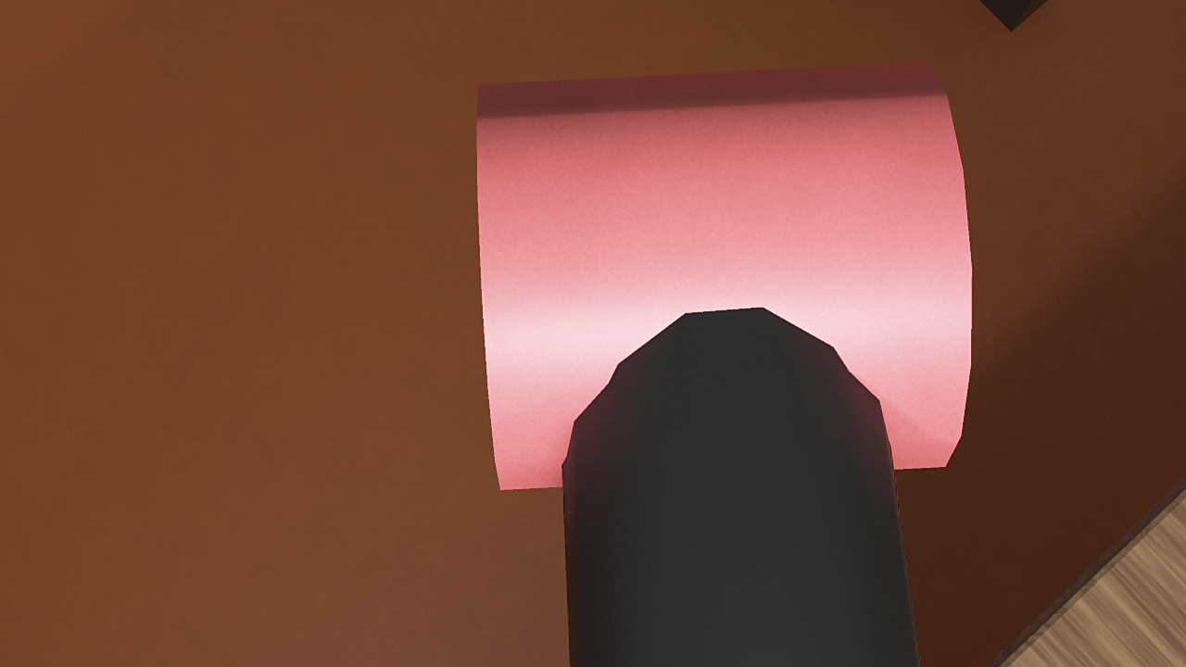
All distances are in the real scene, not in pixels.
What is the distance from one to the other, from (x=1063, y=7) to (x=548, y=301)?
4.687 feet

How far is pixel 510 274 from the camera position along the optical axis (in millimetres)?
311

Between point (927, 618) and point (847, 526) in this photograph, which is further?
point (927, 618)

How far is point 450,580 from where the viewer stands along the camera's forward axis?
5.099 ft

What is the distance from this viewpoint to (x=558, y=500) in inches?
61.66

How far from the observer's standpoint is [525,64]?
64.42 inches

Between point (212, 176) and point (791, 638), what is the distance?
139.5 cm

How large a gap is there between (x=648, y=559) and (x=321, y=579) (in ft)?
4.240

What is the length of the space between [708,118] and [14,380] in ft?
4.482

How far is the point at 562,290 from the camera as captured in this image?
31.0 cm

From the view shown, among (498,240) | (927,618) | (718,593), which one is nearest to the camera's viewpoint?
(718,593)

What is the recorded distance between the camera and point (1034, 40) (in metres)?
1.640

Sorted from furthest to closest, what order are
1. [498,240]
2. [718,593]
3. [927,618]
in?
[927,618] > [498,240] > [718,593]

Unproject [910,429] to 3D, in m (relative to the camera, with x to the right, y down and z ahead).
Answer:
(0.056, 0.017, 0.325)

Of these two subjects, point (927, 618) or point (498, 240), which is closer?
point (498, 240)

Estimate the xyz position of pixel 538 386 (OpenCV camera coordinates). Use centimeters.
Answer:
(-0.9, 0.9, 31.5)

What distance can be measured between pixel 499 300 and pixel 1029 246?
1355 millimetres

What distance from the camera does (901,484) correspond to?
1.568 metres

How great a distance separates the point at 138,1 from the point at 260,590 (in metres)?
0.533

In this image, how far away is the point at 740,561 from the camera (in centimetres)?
29.0

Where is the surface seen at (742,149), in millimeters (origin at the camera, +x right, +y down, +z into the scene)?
(26, -31, 318)

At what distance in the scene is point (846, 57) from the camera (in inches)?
64.45

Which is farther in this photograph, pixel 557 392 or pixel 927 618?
pixel 927 618
